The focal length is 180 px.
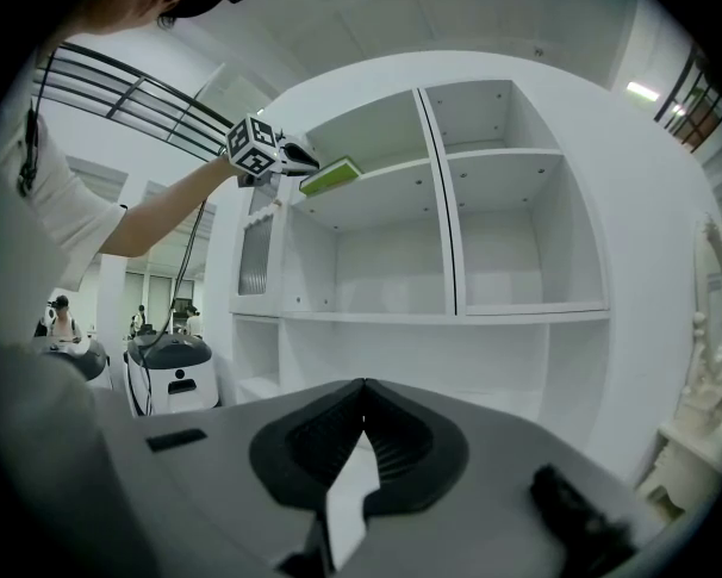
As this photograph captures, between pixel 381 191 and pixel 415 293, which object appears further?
pixel 415 293

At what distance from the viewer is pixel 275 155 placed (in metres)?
0.252

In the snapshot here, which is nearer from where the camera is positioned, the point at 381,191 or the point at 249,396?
the point at 381,191

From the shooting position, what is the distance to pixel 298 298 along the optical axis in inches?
19.97

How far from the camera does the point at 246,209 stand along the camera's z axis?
59.6cm

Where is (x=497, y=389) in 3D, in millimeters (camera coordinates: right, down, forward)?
(396, 290, 406)

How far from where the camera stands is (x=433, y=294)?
1.693ft

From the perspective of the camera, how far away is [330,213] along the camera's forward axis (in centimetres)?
53.7

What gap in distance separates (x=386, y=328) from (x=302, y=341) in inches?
10.57

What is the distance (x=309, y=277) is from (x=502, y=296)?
1.883 ft

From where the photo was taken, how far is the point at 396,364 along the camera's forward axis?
1.800ft

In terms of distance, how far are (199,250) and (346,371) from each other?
3609 mm

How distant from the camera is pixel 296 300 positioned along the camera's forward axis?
50.0 cm

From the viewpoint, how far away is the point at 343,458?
3.12 inches

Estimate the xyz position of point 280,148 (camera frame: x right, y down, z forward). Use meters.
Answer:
(-0.163, -0.285, 0.293)

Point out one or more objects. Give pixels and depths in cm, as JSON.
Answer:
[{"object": "book", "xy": [330, 175], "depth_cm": 38.5}]

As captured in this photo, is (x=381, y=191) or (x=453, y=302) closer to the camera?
(x=453, y=302)

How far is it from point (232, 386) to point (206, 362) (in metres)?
0.274
